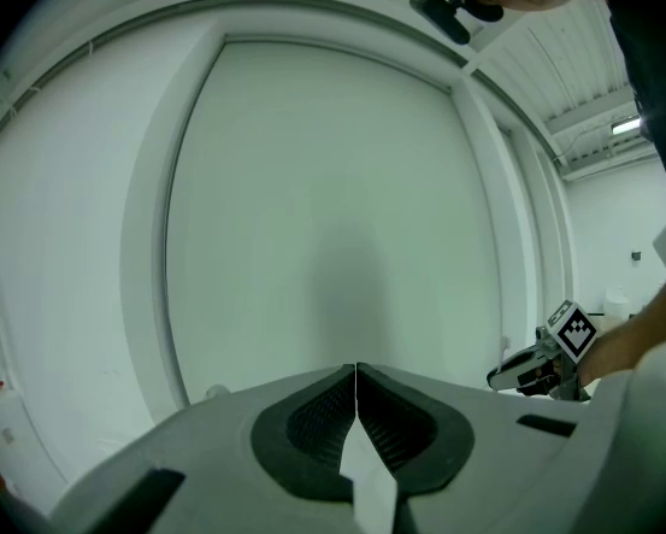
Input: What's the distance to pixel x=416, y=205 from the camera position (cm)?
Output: 69.7 cm
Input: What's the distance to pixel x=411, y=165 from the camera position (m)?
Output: 0.717 m
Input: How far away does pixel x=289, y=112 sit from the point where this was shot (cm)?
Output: 59.3 cm
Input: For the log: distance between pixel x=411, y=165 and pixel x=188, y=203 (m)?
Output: 0.871 m
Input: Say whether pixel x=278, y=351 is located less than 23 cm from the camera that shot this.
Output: nope
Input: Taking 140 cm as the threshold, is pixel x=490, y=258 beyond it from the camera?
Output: nope
